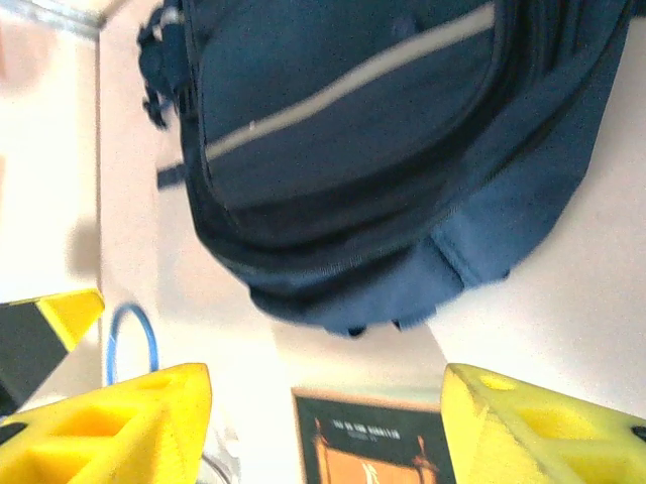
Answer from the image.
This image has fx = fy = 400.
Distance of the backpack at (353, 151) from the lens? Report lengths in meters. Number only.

0.22

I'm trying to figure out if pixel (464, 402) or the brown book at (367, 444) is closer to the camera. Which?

pixel (464, 402)

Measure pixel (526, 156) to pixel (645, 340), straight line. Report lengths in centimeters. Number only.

11

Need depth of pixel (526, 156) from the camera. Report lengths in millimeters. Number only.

171

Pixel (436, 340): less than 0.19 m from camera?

No

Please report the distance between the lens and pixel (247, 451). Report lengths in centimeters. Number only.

38

